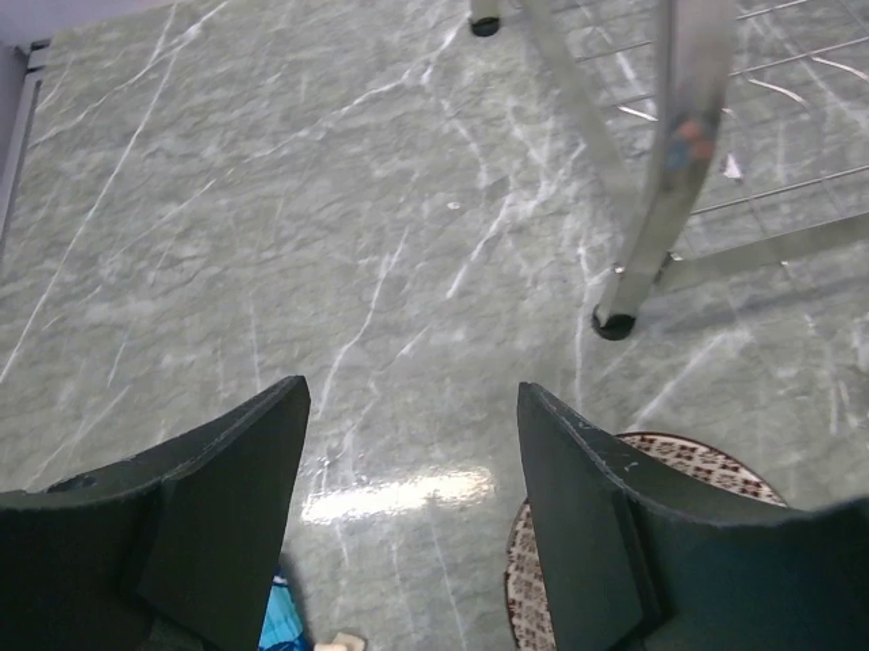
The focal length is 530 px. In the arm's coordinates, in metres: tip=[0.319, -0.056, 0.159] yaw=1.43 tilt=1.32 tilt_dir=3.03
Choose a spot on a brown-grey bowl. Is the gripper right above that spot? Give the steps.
Brown-grey bowl: pixel (706, 468)
Spot straight below the gripper: (453, 480)
Gap right in the picture ≈ 0.110 m
Gap up in the picture ≈ -0.006 m (measured in the arm's xy plane; from this camera angle, the point appears above the landing spot)
Picture right, in the arm's axes = (cos(yaw), sin(yaw)) = (cos(1.43), sin(1.43)) = (0.140, 0.990)
Picture up, in the arm's axes = (-sin(yaw), cos(yaw)) = (-0.990, 0.140)
Move = gap right × picture right + gap up × picture up = 0.110 × (0.140, 0.990) + (-0.006) × (-0.990, 0.140) = (0.021, 0.108) m
Target = tip + move = (0.319, -0.056) + (0.021, 0.108) = (0.340, 0.052) m
Length of the move = √(0.021² + 0.108²) = 0.110 m
Lined up (within 0.02 m)? 0.110 ≥ 0.02, so no
